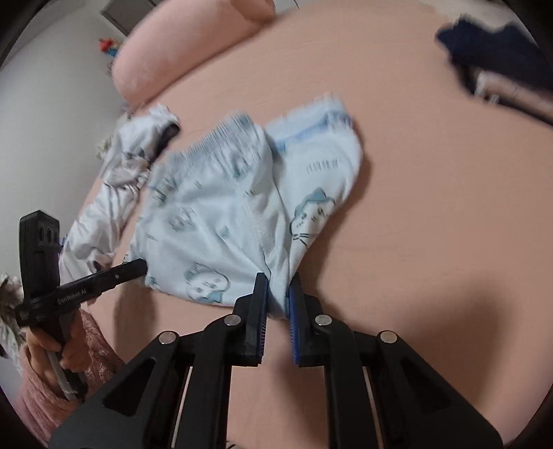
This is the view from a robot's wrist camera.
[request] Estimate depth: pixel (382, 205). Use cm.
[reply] 12.9 centimeters
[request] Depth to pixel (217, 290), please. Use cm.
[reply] 15.1 centimeters
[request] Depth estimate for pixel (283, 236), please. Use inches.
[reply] 5.1 inches
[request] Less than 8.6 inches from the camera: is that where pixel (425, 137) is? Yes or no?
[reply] Yes
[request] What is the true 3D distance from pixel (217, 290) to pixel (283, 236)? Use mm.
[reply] 67 millimeters
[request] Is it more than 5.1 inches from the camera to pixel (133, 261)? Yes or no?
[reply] Yes
